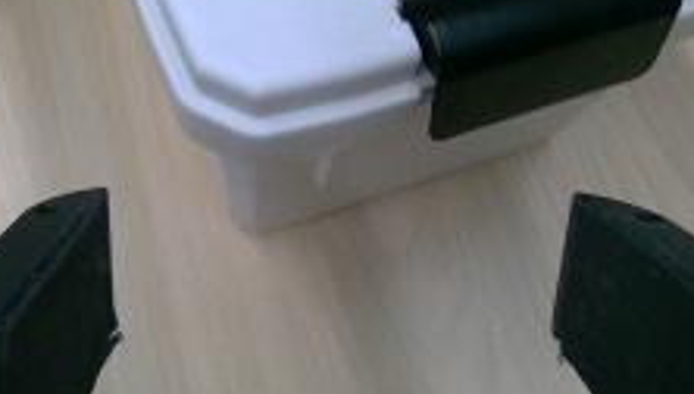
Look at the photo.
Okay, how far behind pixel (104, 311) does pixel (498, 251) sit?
About 8.3 in

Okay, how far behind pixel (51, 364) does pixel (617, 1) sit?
About 3.7 in

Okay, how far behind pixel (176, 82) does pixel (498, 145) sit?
About 5.2 in

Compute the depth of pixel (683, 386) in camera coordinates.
About 3.1 in

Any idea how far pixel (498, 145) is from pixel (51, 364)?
About 9.3 in

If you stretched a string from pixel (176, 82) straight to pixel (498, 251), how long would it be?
About 7.4 in

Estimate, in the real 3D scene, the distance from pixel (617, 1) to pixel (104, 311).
About 5.4 in

